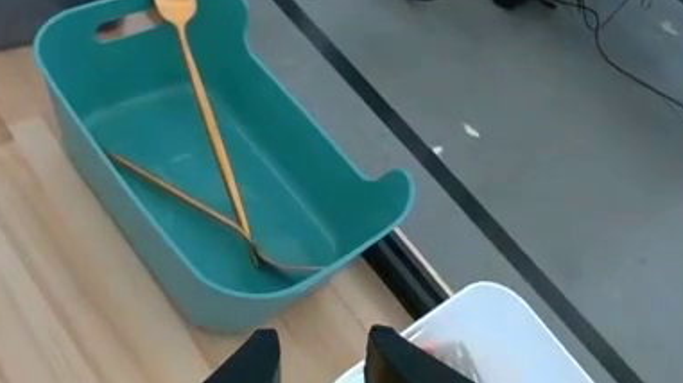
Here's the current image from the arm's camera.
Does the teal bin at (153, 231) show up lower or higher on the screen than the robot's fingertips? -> Higher.
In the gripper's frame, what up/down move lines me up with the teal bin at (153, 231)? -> 34mm down.
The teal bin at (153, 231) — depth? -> 280mm.
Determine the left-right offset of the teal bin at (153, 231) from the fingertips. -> 69mm left.
